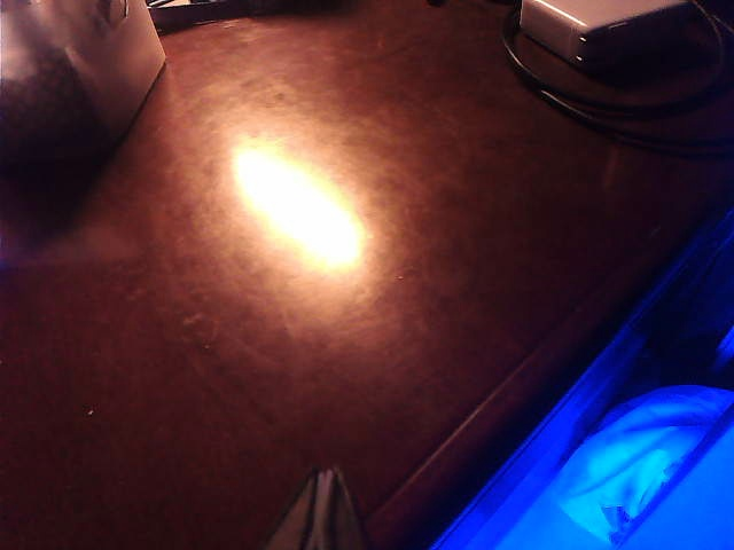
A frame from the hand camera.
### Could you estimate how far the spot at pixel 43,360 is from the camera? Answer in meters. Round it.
0.21 meters.

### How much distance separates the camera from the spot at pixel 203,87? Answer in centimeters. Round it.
36 centimeters.

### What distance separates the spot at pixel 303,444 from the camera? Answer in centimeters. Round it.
18 centimeters.

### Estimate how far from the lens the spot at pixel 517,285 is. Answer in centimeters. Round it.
22 centimeters.

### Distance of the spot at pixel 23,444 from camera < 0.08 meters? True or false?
False.

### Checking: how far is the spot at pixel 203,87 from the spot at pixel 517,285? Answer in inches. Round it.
10 inches.

